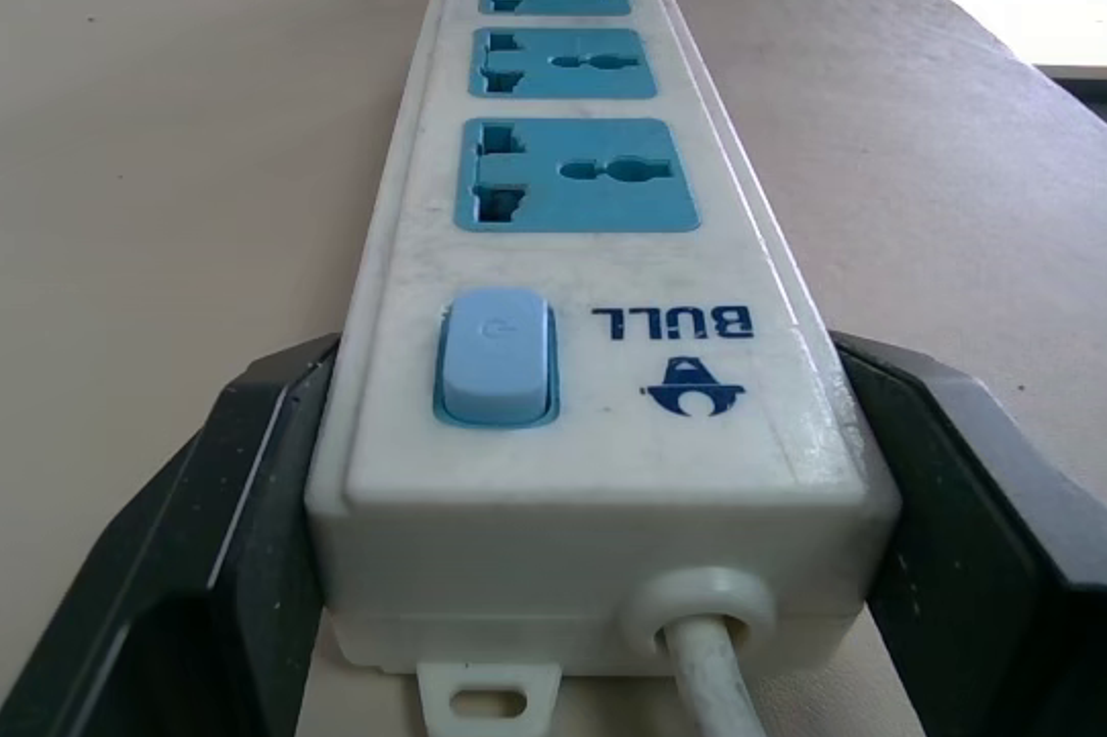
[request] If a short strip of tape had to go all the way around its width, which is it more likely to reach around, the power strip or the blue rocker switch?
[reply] The blue rocker switch.
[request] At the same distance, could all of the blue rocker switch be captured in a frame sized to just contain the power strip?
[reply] Yes.
